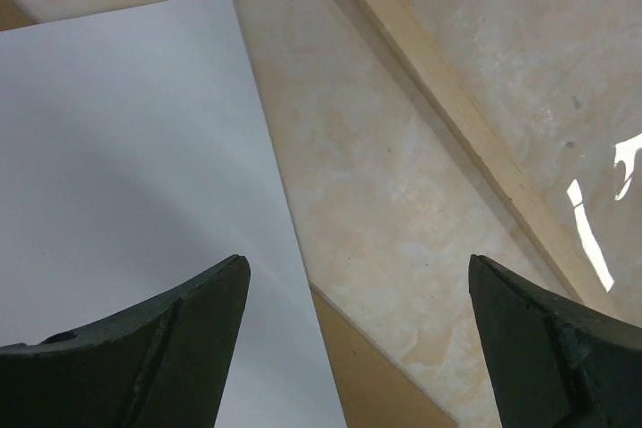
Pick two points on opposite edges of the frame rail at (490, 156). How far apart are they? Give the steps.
Real size ≈ 2.0 cm
Opposite edges: (477, 166), (506, 145)
Size in pixels = √((506 - 477)² + (166 - 145)²) = 36 px
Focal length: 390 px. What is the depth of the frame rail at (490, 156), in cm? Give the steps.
Depth = focal length · real size / size in pixels = 390 · 2.0 / 36 = 21.7 cm
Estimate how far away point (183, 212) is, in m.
0.230
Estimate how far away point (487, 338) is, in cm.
12.9
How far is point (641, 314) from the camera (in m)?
0.284
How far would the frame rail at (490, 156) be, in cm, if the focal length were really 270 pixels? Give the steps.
Depth = focal length · real size / size in pixels = 270 · 2.0 / 36 = 15.0 cm
